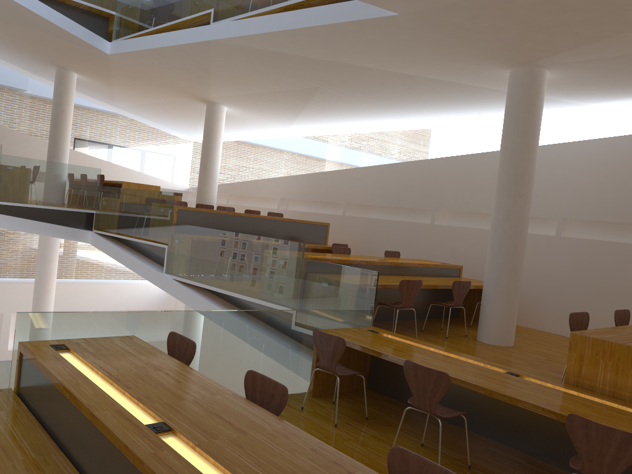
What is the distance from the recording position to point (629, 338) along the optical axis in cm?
402

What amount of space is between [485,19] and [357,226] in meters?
5.99

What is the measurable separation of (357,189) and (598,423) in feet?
27.0

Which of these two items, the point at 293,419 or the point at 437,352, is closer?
the point at 293,419

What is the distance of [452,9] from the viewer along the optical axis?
506 cm

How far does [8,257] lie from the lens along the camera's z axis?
43.6ft

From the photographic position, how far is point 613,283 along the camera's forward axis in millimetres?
7230

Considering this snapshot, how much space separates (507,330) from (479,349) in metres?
0.57

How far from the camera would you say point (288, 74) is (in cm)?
857

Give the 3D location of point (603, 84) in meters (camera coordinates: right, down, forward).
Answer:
(3.47, -1.84, 6.60)

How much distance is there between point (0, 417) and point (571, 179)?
7343 millimetres

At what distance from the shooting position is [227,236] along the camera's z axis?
7173mm

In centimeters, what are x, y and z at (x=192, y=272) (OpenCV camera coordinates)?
(-174, 50, 769)

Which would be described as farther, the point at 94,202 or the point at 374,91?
the point at 94,202

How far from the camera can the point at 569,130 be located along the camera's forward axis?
7907 mm

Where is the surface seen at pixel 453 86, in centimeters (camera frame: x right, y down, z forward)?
(197, -214, 780)

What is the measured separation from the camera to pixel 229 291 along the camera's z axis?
707 cm

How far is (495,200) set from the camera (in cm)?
651

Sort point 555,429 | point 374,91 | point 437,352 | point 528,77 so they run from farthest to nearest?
point 374,91, point 528,77, point 437,352, point 555,429

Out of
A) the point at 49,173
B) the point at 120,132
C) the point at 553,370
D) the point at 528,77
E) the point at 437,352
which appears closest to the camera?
the point at 437,352

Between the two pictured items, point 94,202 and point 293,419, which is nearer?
point 293,419

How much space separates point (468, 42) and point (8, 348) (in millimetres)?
12855

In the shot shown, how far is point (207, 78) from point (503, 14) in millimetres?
6043
